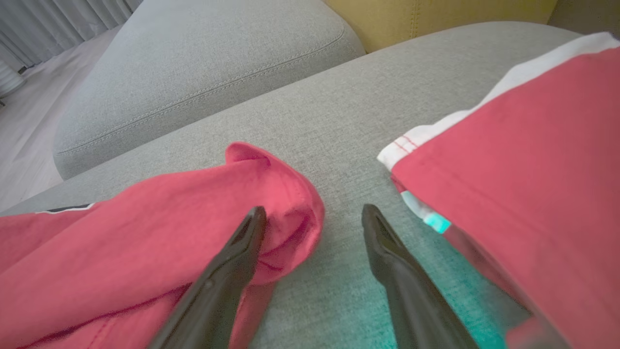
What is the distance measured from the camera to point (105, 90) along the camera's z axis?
14.71 inches

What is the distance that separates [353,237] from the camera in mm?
113

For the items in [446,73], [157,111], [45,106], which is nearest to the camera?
[446,73]

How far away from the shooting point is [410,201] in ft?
0.377

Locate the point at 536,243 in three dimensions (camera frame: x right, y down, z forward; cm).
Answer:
(6.4, 1.4, 6.6)

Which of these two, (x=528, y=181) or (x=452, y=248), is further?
(x=452, y=248)

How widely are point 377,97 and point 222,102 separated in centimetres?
25.2

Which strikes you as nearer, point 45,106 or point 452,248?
point 452,248

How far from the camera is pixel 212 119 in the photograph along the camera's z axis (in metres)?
0.231

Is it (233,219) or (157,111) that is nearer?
(233,219)

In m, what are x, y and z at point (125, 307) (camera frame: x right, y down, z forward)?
(-0.072, 0.044, 0.089)

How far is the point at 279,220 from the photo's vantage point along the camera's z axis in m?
0.100

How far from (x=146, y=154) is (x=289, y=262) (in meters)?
0.192

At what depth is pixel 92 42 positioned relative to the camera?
7.544 ft

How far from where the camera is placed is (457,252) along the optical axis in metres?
0.100

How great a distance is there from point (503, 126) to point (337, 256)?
8.8cm

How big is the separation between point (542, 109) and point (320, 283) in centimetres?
11.7

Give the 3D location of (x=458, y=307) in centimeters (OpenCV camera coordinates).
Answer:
(5.6, 4.3, 8.9)

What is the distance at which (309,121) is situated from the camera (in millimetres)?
180

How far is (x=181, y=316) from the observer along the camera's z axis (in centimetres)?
6.2

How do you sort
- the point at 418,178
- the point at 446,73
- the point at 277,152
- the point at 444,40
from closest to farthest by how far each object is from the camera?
1. the point at 418,178
2. the point at 277,152
3. the point at 446,73
4. the point at 444,40

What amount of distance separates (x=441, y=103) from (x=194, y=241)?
0.171 metres

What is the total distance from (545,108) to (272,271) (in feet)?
0.430
